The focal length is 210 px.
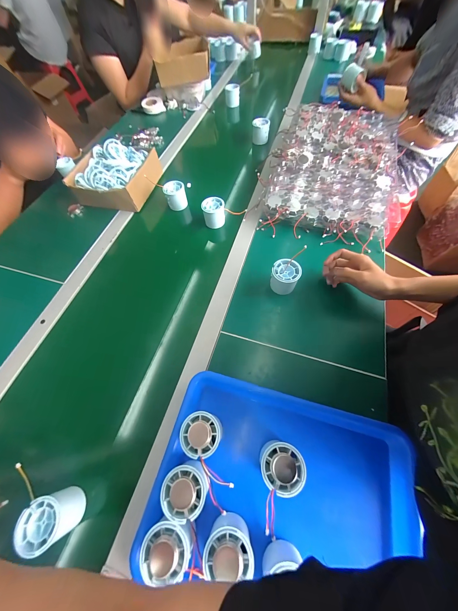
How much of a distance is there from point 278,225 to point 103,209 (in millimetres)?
496

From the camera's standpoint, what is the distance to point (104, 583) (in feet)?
0.563

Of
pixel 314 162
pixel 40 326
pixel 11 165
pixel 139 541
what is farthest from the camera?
pixel 11 165

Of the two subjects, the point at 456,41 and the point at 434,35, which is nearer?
the point at 456,41

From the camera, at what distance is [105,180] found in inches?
20.94

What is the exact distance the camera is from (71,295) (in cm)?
47.9

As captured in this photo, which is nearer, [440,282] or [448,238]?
[440,282]

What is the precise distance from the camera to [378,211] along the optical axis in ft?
1.540

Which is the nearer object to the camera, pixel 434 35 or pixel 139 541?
pixel 139 541

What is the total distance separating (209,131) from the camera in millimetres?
862

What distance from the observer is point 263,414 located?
0.339m

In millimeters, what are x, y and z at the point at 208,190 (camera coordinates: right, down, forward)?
(-115, -647, 1177)

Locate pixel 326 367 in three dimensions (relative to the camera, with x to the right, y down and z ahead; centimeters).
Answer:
(18.6, 11.8, 39.9)

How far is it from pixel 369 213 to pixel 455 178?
1513 millimetres

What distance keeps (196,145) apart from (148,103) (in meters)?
0.224

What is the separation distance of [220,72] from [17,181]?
1.126 m

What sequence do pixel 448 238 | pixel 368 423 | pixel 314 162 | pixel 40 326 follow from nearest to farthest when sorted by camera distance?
1. pixel 368 423
2. pixel 40 326
3. pixel 314 162
4. pixel 448 238

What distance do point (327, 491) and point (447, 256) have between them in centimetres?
141.5

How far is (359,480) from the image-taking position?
0.976 ft

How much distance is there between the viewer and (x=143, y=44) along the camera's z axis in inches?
31.77

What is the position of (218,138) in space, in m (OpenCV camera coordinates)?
(-0.045, -0.716, 0.902)

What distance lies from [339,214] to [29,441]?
3.320 feet

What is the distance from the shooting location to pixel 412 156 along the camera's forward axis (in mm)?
751
